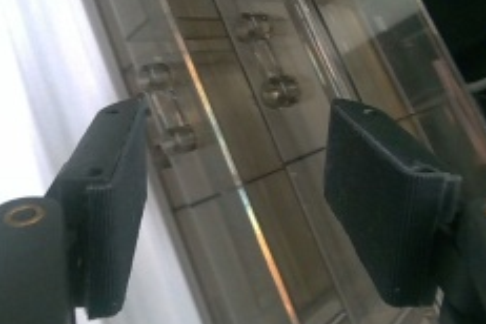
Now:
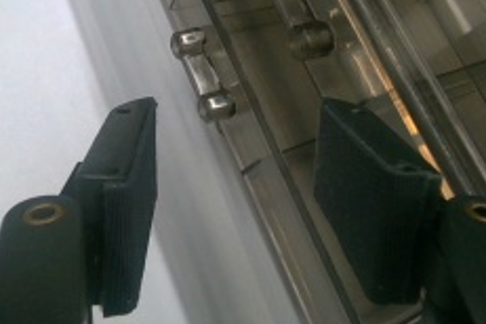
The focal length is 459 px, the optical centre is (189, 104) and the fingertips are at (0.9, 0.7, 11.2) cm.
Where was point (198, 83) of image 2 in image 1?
[163, 116]
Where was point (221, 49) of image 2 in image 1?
[191, 84]
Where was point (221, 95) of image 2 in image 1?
[185, 130]
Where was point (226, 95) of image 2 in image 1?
[189, 130]
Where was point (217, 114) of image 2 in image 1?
[181, 148]
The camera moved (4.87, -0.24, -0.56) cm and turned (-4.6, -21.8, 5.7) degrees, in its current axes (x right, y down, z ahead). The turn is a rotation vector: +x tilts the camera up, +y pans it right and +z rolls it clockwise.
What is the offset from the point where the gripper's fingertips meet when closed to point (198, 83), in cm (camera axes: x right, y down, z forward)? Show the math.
In image 1: (163, 116)
Lens distortion: small
Without the rotation = (163, 116) rotated by (4.6, 21.8, -5.7) degrees = (342, 72)
Shift in x = 342 - 198 = 144 px
Pixels from centre = 342 - 189 = 153 px
Depth = (focal length * move right - pixels from centre * move ahead) / shift = (459 * 4.87 - 153 * (-0.56)) / 144 = (2235.33 - (-85.68)) / 144 = 2321.01 / 144 = 16.1 cm
Right of the camera = (x - centre x) * depth / focal length = (198 - 189) * 16.1 / 459 = 0.3 cm
Down from the camera = (y - centre y) * depth / focal length = (83 - 104) * 16.1 / 459 = -0.7 cm
Offset = (right, down, depth) - fingertips = (0.3, -0.7, 16.1) - (0.9, 0.7, 11.2) = (-0.6, -1.4, 4.9) cm
Would the fingertips close on that exact spot? no
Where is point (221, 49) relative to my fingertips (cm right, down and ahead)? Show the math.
In image 1: (191, 84)
Lens distortion: small
Without the rotation = (191, 84) rotated by (4.6, 21.8, -5.7) degrees = (371, 34)
Shift in x = 371 - 221 = 150 px
Pixels from centre = 371 - 189 = 182 px
Depth = (focal length * move right - pixels from centre * move ahead) / shift = (459 * 4.87 - 182 * (-0.56)) / 150 = (2235.33 - (-101.92)) / 150 = 2337.25 / 150 = 15.6 cm
Right of the camera = (x - centre x) * depth / focal length = (221 - 189) * 15.6 / 459 = 1.1 cm
Down from the camera = (y - centre y) * depth / focal length = (49 - 104) * 15.6 / 459 = -1.9 cm
Offset = (right, down, depth) - fingertips = (1.1, -1.9, 15.6) - (0.9, 0.7, 11.2) = (0.2, -2.6, 4.4) cm
Would the fingertips close on that exact spot? no
